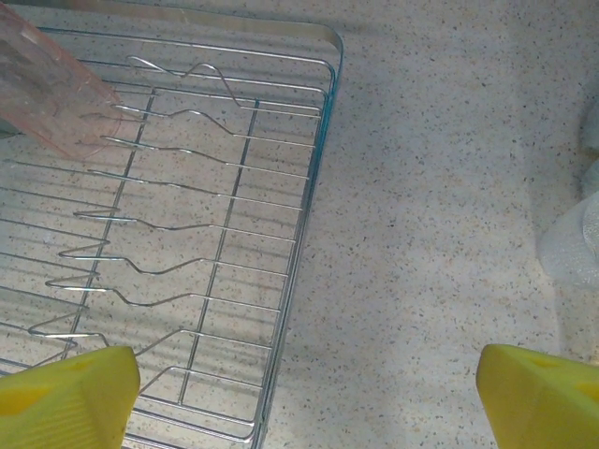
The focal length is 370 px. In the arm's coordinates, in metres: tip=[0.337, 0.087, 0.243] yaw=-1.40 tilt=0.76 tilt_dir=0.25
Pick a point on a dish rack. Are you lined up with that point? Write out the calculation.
Dish rack: pixel (156, 245)
Going straight down, the gripper lands at: (325, 347)
Gap right in the image ≈ -0.159 m
Gap up in the image ≈ 0.094 m
Image right, in the arm's axes = (cos(yaw), sin(yaw)) = (cos(-1.40), sin(-1.40)) = (0.170, -0.985)
Image up, in the arm's axes = (-sin(yaw), cos(yaw)) = (0.985, 0.170)
Move = gap right * image right + gap up * image up = -0.159 * (0.170, -0.985) + 0.094 * (0.985, 0.170) = (0.066, 0.173) m
New position = tip + move = (0.337, 0.087) + (0.066, 0.173) = (0.403, 0.260) m
Distance to move = sqrt(0.066^2 + 0.173^2) = 0.185 m
Lined up (within 0.02 m)? 0.185 >= 0.02, so no
